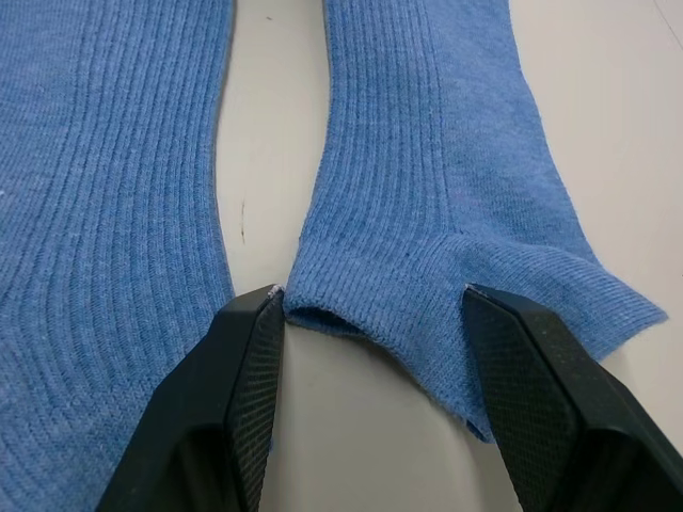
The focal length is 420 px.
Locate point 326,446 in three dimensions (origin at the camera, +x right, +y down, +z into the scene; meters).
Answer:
(-0.003, 0.042, 0.092)

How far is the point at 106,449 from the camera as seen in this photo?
0.240 feet

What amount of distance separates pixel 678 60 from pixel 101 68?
257mm

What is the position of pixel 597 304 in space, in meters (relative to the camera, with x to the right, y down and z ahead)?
(0.060, 0.011, 0.096)

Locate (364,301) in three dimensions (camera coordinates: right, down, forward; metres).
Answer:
(0.005, 0.010, 0.094)

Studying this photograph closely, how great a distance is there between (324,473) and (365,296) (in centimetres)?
4.0

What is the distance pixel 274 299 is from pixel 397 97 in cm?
7.4

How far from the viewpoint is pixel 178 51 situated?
113 mm

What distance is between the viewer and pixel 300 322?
0.098 metres

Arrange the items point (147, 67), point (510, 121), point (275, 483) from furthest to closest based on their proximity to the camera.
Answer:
1. point (510, 121)
2. point (147, 67)
3. point (275, 483)

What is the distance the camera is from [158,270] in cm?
8.9

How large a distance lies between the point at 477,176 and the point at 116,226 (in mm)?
95

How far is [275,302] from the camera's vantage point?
9.3cm

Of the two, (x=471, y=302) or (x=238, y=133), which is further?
(x=238, y=133)

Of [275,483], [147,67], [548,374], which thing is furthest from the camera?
[147,67]

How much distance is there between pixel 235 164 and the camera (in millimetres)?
112

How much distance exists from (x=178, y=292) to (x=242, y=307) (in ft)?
0.053

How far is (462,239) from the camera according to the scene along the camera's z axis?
10.8 cm

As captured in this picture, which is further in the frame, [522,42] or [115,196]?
[522,42]

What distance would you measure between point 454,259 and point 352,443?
0.163 ft

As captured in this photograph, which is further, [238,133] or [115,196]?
[238,133]

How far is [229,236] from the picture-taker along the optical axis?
104mm

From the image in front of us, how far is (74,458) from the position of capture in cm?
7.1
